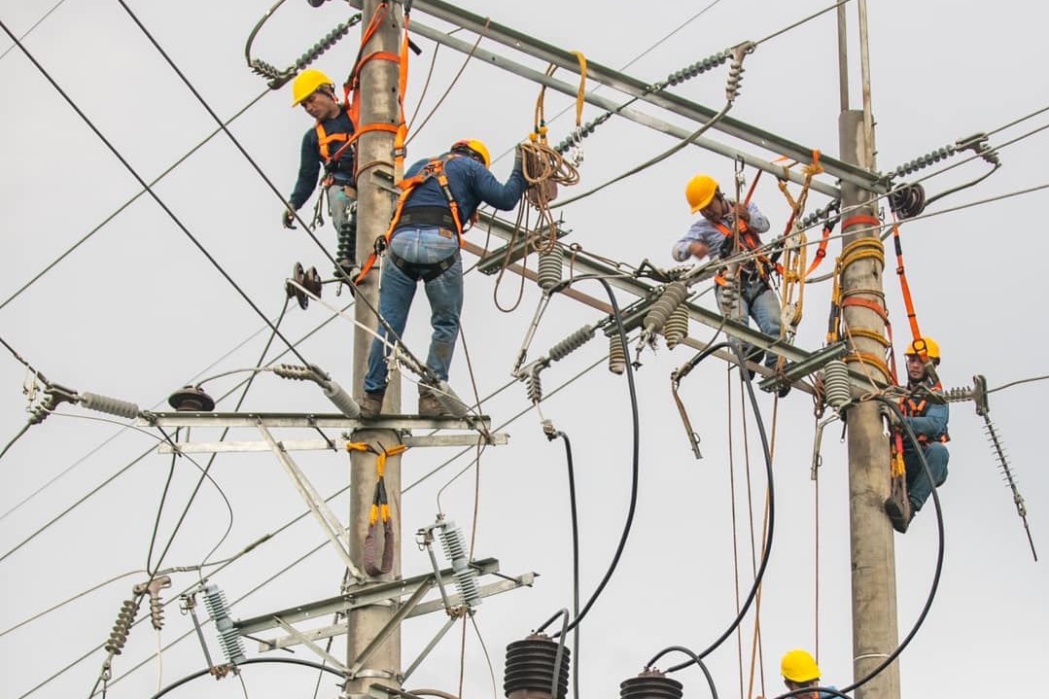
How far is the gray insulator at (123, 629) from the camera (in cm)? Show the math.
Edges: (138, 591), (109, 657)
Physical span: about 37.9 cm
Span in the image = sqrt((138 - 109)^2 + (657 - 591)^2) = 72 px
Focal length: about 2290 px
Depth = focal length * physical span / span in the image = 2290 * 37.9 / 72 = 1205.4 cm
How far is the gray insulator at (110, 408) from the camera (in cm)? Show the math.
Edges: (78, 399), (141, 414)
Physical span: about 32.4 cm
Span in the image = sqrt((141 - 78)^2 + (414 - 399)^2) = 65 px
Depth = focal length * physical span / span in the image = 2290 * 32.4 / 65 = 1141.5 cm
